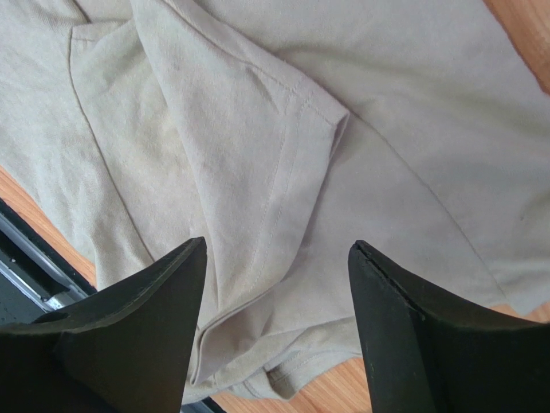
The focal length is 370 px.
In terms of depth, which comes first from the camera: the surface at (x=176, y=326) or the surface at (x=187, y=73)?

the surface at (x=176, y=326)

Give me the difference in range between the surface at (x=89, y=203) and the surface at (x=399, y=283), the first being farther. I need it in centimetres.

11.5cm

Report the depth value at the surface at (x=327, y=179). I need it in centimetres.

18.5cm

For this image, determine the depth of the surface at (x=137, y=115). I need it in centimetres.

19.3cm

